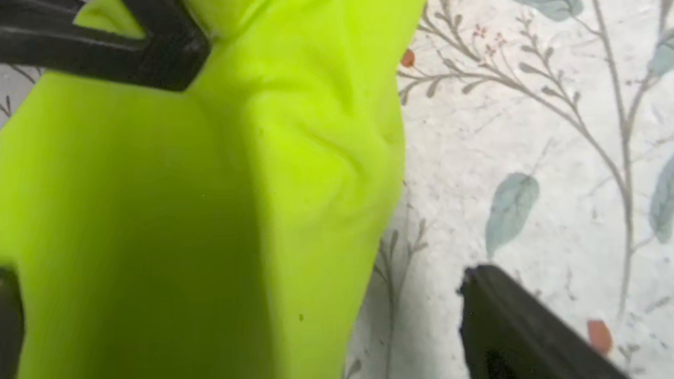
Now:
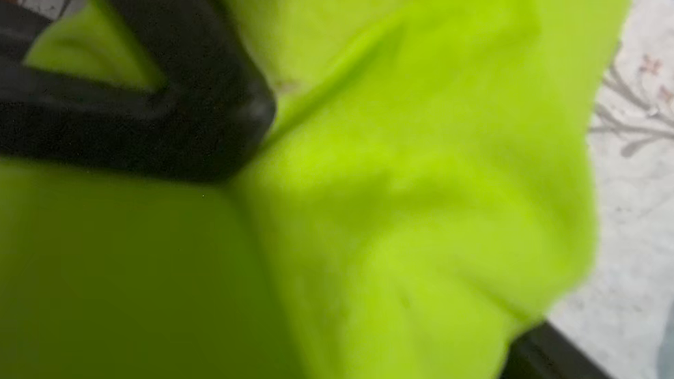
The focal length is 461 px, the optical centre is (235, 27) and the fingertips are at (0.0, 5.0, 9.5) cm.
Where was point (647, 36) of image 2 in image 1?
[478, 11]
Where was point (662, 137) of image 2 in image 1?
[488, 79]
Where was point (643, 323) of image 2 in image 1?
[477, 206]
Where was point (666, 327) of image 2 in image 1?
[491, 208]
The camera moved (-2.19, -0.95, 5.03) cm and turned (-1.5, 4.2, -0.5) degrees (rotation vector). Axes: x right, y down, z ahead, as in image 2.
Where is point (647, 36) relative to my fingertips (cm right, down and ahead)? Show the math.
Same point in image 1: (478, 11)
Lens distortion: small
With the camera's turn undone = (478, 11) rotated by (1.5, -4.2, 0.5) degrees = (437, 2)
Shift in x = 437 - 647 = -210 px
Pixels from centre = 437 - 235 = 202 px
Depth = (focal length * move right - pixels from centre * move ahead) / shift = (461 * (-2.19) - 202 * 5.03) / (-210) = (-1009.59 - 1016.06) / (-210) = -2025.65 / (-210) = 9.6 cm
Right of the camera = (x - centre x) * depth / focal length = (647 - 235) * 9.6 / 461 = 8.6 cm
Down from the camera = (y - centre y) * depth / focal length = (36 - 27) * 9.6 / 461 = 0.2 cm
Offset = (right, down, depth) - fingertips = (8.6, 0.2, 9.6) - (0.0, 5.0, 9.5) = (8.6, -4.8, 0.1) cm
Between the fingers? no
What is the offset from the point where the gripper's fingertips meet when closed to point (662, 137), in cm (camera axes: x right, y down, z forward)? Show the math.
Same point in image 1: (488, 79)
Lens distortion: small
With the camera's turn undone = (488, 79) rotated by (1.5, -4.2, 0.5) degrees = (445, 67)
Shift in x = 445 - 662 = -217 px
Pixels from centre = 445 - 235 = 210 px
Depth = (focal length * move right - pixels from centre * move ahead) / shift = (461 * (-2.19) - 210 * 5.03) / (-217) = (-1009.59 - 1056.3) / (-217) = -2065.89 / (-217) = 9.5 cm
Right of the camera: about 8.9 cm
Down from the camera: about 2.1 cm
Offset = (right, down, depth) - fingertips = (8.9, 2.1, 9.5) - (0.0, 5.0, 9.5) = (8.9, -2.9, 0.0) cm
Between the fingers? no
